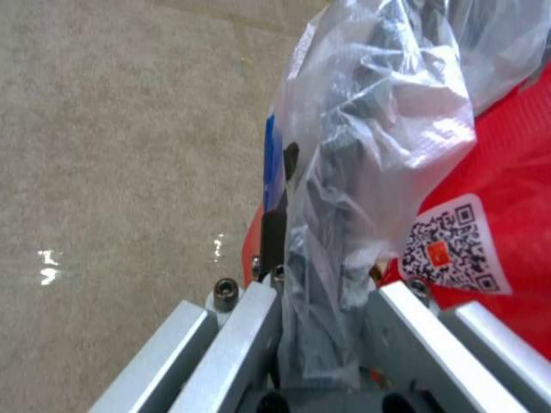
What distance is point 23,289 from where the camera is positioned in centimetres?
39.8

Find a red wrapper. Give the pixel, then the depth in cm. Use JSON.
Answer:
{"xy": [504, 166], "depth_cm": 8.7}

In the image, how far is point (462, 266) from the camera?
9.8cm

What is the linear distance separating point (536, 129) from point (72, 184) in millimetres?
595

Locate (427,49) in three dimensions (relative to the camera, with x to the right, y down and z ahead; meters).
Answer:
(0.050, -0.038, 0.091)

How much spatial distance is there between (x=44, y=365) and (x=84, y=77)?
0.446m

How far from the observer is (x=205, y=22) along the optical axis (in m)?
0.841

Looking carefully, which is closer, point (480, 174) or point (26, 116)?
point (480, 174)

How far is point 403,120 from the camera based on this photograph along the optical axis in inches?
3.55

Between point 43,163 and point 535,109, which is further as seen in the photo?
point 43,163

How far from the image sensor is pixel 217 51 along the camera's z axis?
0.797 meters

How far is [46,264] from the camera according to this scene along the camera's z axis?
422 millimetres

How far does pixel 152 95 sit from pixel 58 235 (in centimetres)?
30.8

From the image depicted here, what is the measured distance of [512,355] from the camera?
0.218ft

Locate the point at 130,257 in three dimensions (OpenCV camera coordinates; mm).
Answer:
(-244, 64, 469)

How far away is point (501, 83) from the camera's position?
95 mm

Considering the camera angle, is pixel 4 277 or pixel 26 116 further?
pixel 26 116

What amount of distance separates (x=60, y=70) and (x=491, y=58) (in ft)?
2.437
